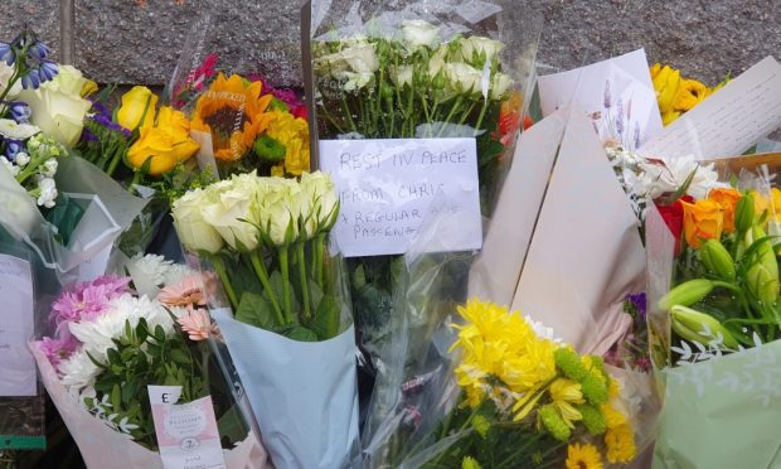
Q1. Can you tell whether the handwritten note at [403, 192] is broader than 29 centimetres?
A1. No

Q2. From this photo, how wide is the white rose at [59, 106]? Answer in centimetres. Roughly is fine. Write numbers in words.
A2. Six centimetres

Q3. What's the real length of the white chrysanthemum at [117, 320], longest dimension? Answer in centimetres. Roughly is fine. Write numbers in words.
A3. Eight centimetres

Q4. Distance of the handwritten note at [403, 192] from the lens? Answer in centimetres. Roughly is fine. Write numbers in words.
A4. One hundred twenty-nine centimetres

